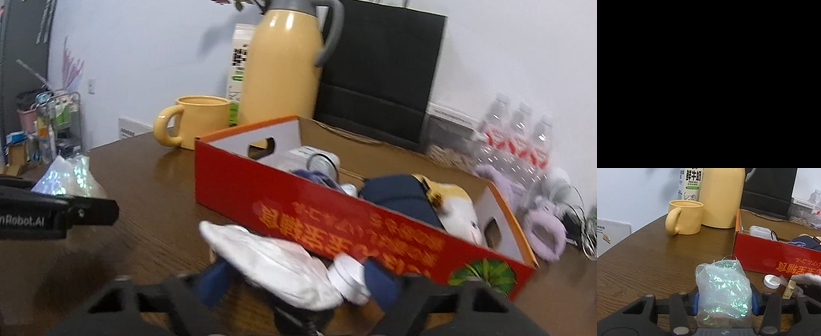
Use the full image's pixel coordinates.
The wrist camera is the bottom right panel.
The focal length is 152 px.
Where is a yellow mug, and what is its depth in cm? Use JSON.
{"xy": [684, 216], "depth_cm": 35.8}
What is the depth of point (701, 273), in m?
0.121
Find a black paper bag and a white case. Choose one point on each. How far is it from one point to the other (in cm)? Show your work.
Black paper bag: at (769, 181), depth ≈ 53.1 cm
White case: at (759, 231), depth ≈ 37.3 cm
Difference in the image plane ≈ 23.5 cm
Depth difference = 53.1 − 37.3 = 15.8 cm
Straight-line distance = √(difference in the image plane² + depth difference²) = √(23.5² + 15.8²) = 28.3 cm
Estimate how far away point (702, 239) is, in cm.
37.7
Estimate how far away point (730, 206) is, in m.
0.449
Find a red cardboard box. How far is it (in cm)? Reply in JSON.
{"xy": [767, 255], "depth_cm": 25.8}
